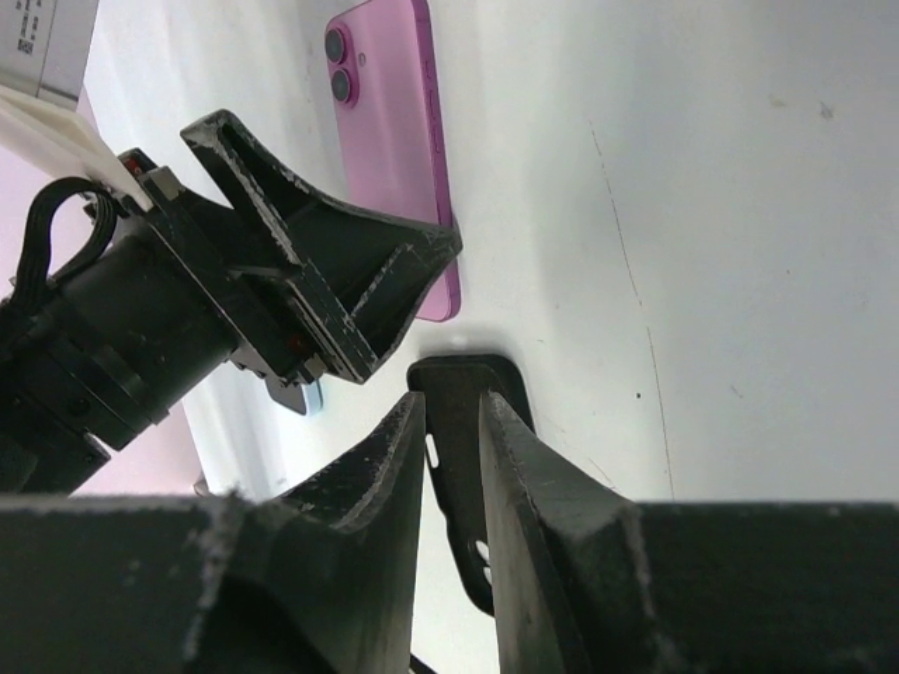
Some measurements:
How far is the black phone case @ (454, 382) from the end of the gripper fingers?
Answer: Approximately 13.3 cm.
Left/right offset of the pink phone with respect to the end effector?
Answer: Should be 3.0 cm to the left.
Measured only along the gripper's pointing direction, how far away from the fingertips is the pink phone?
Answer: 17.9 cm or so.
